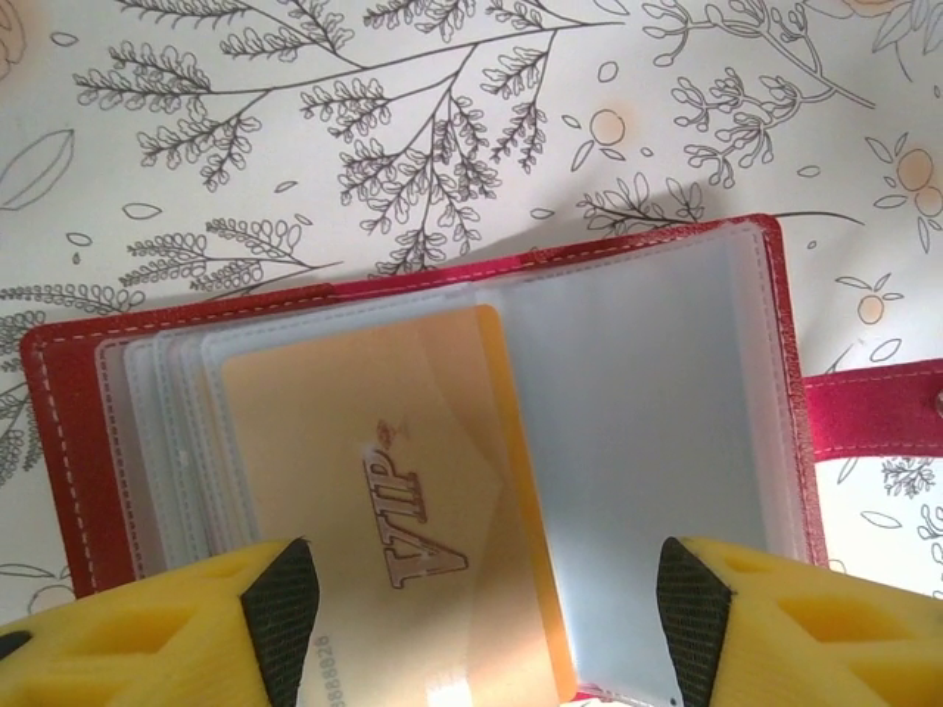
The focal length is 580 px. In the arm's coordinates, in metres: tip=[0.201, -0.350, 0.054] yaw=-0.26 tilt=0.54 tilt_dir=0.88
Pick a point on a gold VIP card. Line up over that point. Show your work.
Gold VIP card: at (380, 435)
Going straight down, the gripper lands at: (459, 528)
Error right in the image ≈ -0.016 m
Error up in the image ≈ 0.020 m
Image right, in the arm's axes = (cos(yaw), sin(yaw)) = (cos(-0.26), sin(-0.26)) = (0.966, -0.257)
Image up, in the arm's axes = (-sin(yaw), cos(yaw)) = (0.257, 0.966)
Move = error right × image right + error up × image up = -0.016 × (0.966, -0.257) + 0.020 × (0.257, 0.966) = (-0.010, 0.023) m
Target = tip + move = (0.201, -0.350) + (-0.010, 0.023) = (0.191, -0.327) m
Distance to move = √((-0.010)² + 0.023²) = 0.025 m
Lined up to begin with (within 0.02 m)? 0.025 ≥ 0.02, so no
